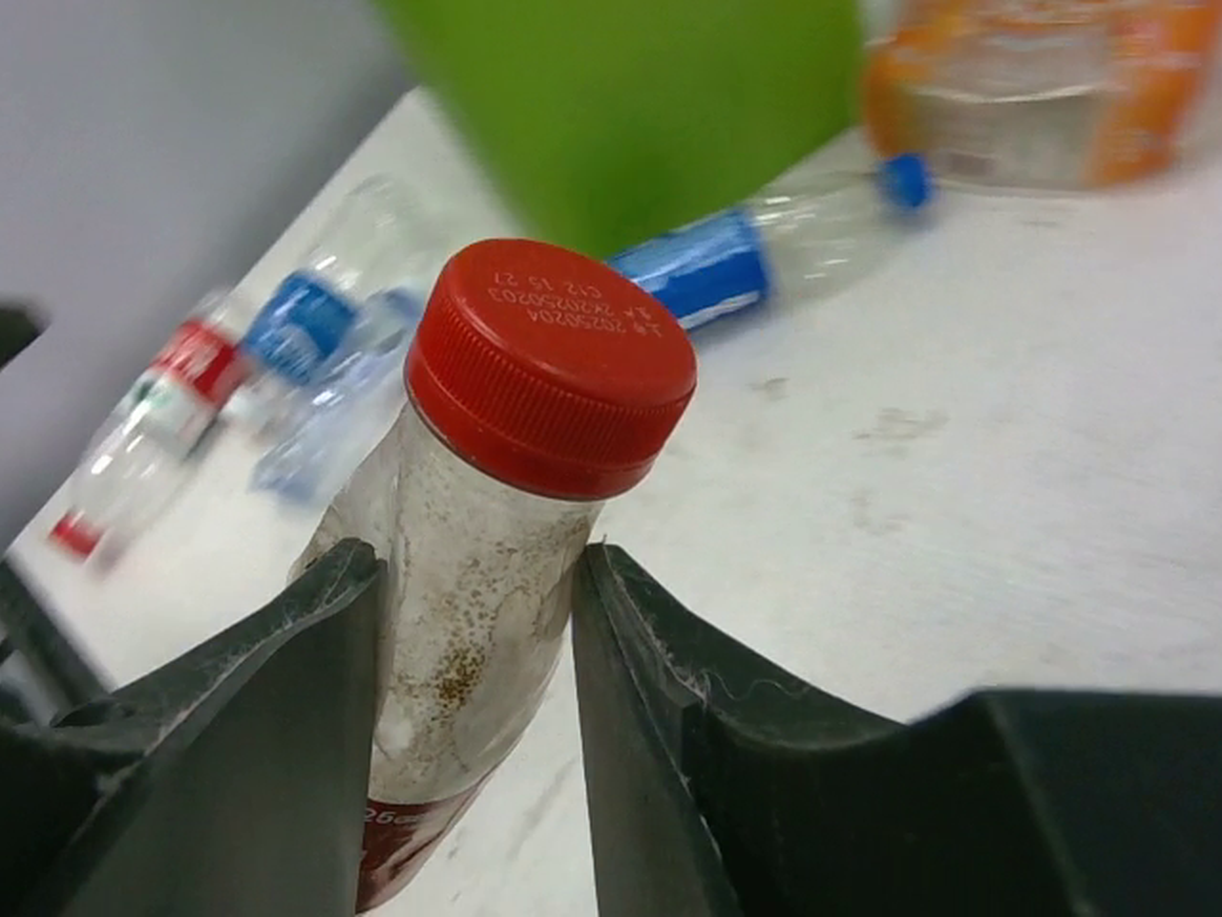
Imagine looking back at the camera from the far side of the scene. Would the red cap located at (552, 362) be on your left or right compared to the dark red label located at (199, 358)?
Left.
Suppose a depth sensor read the red cap located at (552, 362) as exactly as far away as the dark red label located at (199, 358), and the reading for the dark red label located at (199, 358) was accurate. Was the reading for the red cap located at (552, 362) too high or too low?
Too high.
To slide the red cap located at (552, 362) until it touches the bottle located at (783, 247), which way, left or right, must the red cap located at (552, 362) be pushed as seen in the image?
Right.
A point further along the ray from the bottle located at (783, 247) past the dark red label located at (199, 358) lies on which side of the dark red label located at (199, 358), right or left?
Left.
